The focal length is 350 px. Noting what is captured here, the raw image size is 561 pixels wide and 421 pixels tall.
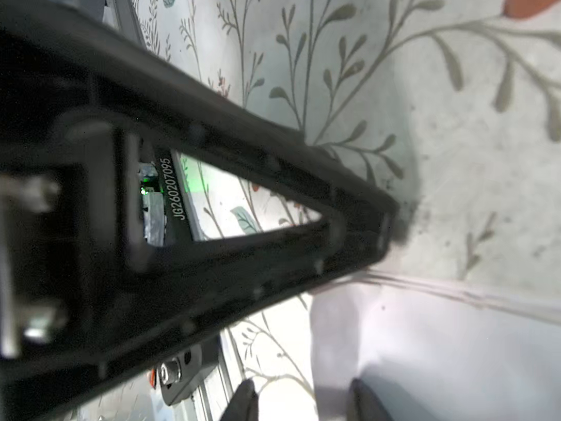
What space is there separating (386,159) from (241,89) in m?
0.08

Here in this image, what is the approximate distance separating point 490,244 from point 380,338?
0.04 meters

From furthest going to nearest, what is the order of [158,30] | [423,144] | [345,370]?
[158,30] > [345,370] > [423,144]

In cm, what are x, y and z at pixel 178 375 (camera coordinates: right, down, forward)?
(-5.0, 7.8, 18.1)

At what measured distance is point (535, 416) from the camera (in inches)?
2.41

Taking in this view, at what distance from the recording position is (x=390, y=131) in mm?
86

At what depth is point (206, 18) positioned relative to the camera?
0.17m

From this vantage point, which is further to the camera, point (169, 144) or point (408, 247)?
point (408, 247)

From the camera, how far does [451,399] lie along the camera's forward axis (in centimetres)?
7.4

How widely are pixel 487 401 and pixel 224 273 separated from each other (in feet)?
0.20

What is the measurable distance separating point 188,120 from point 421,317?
0.07 m

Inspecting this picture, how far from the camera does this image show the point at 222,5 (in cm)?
16.2

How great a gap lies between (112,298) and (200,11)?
158 mm

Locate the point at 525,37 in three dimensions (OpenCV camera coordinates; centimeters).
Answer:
(4.6, -3.0, 6.1)

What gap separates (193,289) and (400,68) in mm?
69

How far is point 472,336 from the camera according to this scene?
0.07 metres

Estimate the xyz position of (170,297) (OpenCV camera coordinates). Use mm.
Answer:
(-23, 17, 75)

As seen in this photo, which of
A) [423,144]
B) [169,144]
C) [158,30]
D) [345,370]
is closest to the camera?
[169,144]

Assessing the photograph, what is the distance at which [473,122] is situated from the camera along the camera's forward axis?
6.9 cm

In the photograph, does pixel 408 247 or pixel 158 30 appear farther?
pixel 158 30

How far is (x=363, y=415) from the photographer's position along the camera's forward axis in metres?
0.08

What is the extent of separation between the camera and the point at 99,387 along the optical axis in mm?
66

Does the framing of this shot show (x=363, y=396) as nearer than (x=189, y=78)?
No
